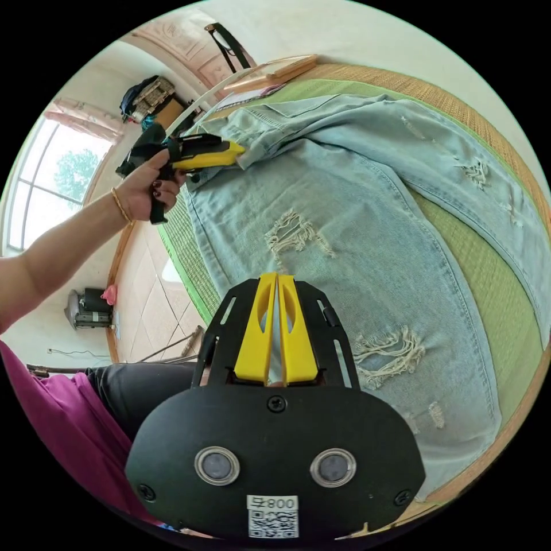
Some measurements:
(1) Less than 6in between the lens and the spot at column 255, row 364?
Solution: yep
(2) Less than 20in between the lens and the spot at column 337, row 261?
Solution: yep
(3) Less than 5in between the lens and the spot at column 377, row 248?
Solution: nope
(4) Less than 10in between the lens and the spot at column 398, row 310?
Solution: yep
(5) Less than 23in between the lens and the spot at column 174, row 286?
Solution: nope
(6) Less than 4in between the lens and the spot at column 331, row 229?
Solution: nope
